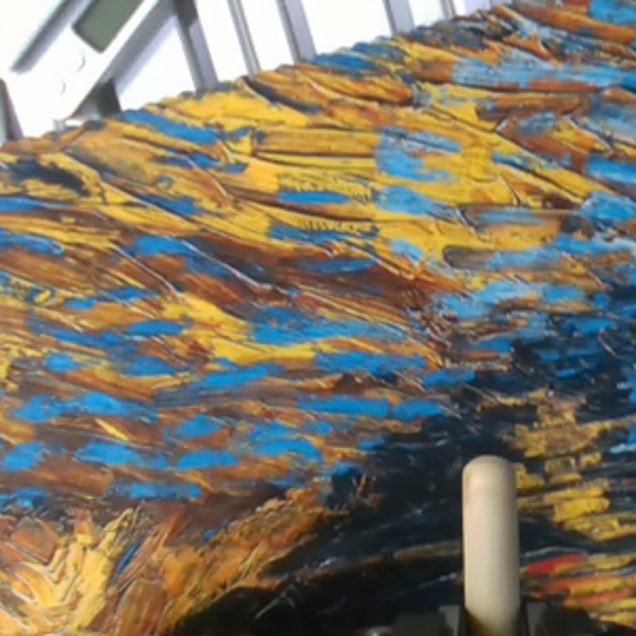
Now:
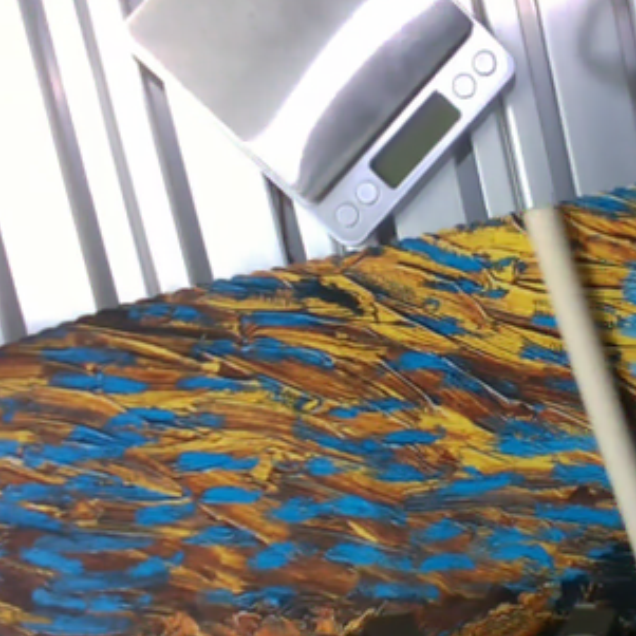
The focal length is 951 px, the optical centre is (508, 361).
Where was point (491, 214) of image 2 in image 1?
[221, 78]
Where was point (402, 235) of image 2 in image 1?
[125, 106]
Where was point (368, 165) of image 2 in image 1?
[71, 27]
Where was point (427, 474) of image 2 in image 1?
[177, 367]
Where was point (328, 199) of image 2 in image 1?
[29, 67]
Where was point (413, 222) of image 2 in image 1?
[134, 91]
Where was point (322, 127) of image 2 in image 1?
out of view
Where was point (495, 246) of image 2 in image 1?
[228, 114]
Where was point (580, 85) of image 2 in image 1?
out of view
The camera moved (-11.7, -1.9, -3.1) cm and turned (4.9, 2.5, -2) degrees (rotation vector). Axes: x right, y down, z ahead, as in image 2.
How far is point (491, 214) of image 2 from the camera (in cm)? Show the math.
In image 1: (221, 78)
Lens distortion: small
Without the rotation = (221, 78) rotated by (-4.9, -2.5, 2) degrees = (191, 151)
Parallax in x = 191 - 491 = -300 px
Pixels from centre = 191 - 508 = -317 px
Depth = (focal length * move right - pixels from centre * move ahead) / parallax = (951 * (-11.7) - (-317) * (-3.1)) / (-300) = (-11126.7 - 982.7) / (-300) = -12109.4 / (-300) = 40.4 cm
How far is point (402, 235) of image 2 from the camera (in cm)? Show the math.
In image 1: (125, 106)
Lens distortion: small
Without the rotation = (125, 106) rotated by (-4.9, -2.5, 2) degrees = (92, 174)
Parallax in x = 92 - 402 = -310 px
Pixels from centre = 92 - 508 = -416 px
Depth = (focal length * move right - pixels from centre * move ahead) / parallax = (951 * (-11.7) - (-416) * (-3.1)) / (-310) = (-11126.7 - 1289.6) / (-310) = -12416.3 / (-310) = 40.1 cm
